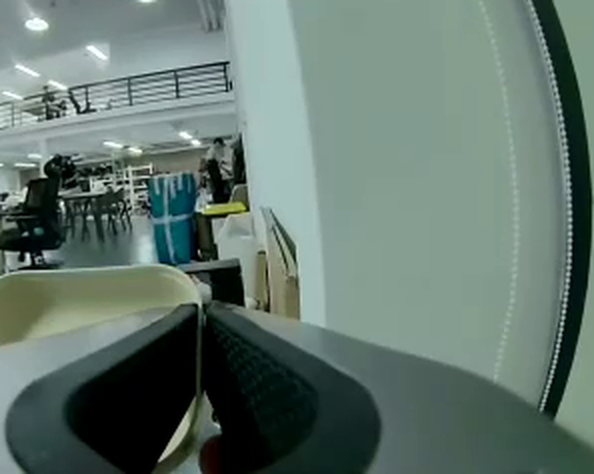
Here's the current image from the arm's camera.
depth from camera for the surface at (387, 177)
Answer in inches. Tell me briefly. Somewhere near 8.6in.
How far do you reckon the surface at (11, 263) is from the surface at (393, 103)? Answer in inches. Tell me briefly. ~133.9in
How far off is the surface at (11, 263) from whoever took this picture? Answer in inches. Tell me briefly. Estimated at 83.8in.
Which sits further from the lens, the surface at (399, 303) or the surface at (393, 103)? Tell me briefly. The surface at (399, 303) is farther.
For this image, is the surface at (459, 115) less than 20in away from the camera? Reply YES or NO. YES.
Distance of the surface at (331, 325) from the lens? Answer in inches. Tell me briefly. It's roughly 9.1in from the lens.
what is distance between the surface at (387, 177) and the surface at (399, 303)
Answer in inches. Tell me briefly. I'd say 3.7in.
